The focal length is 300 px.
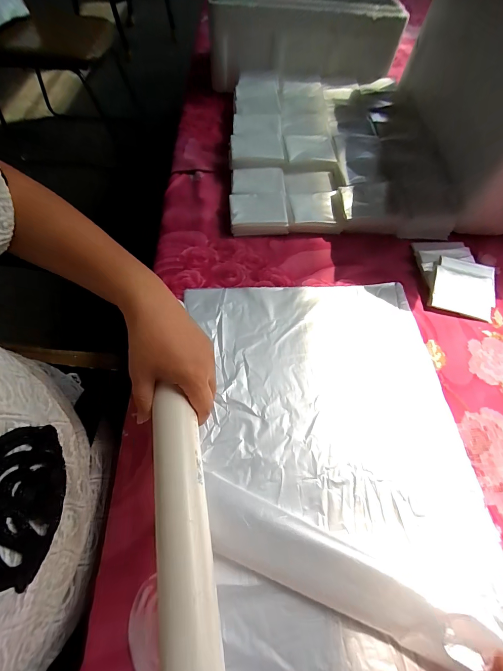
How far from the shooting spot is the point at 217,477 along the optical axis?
0.955 feet

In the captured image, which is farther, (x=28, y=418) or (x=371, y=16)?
(x=371, y=16)

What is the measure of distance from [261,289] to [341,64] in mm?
505

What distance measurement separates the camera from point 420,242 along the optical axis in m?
0.460

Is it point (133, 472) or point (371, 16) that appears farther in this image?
point (371, 16)

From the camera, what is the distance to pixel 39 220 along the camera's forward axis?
0.263 m

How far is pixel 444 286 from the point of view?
16.09 inches

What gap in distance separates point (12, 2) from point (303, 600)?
1673 mm

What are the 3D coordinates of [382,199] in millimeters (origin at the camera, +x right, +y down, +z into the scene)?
(196, -205, 447)

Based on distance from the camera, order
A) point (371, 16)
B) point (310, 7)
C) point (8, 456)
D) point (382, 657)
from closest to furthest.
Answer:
point (8, 456) < point (382, 657) < point (310, 7) < point (371, 16)

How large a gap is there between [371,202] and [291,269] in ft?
0.532

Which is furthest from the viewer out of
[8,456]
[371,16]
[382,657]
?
[371,16]

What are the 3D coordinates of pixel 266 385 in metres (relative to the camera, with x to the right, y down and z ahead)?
(0.018, 0.059, 0.347)

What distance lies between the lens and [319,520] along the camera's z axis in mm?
282

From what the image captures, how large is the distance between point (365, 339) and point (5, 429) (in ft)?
1.216

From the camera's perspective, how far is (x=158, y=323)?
0.825ft

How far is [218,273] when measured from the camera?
0.419m

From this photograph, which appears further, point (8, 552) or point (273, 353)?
point (273, 353)

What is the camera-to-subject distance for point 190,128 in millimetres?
572

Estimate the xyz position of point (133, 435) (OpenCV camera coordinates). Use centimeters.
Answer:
(-12.6, 10.7, 31.7)

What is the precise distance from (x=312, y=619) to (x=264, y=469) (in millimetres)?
120

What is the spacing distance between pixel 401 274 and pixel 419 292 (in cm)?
3.6

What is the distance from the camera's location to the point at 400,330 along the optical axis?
39.4cm
